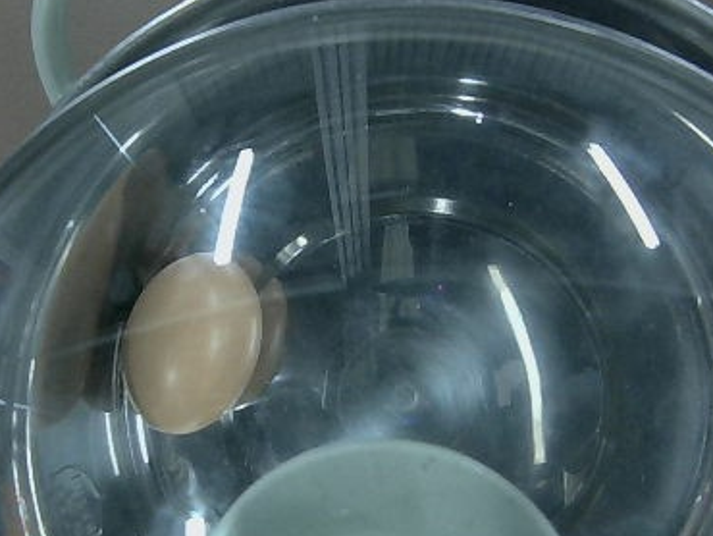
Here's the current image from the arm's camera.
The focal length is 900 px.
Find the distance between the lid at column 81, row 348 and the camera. Looks like 9.9 inches.
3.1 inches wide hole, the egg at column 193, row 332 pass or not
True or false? true
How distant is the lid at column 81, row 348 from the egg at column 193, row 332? Just about 1.4 inches.
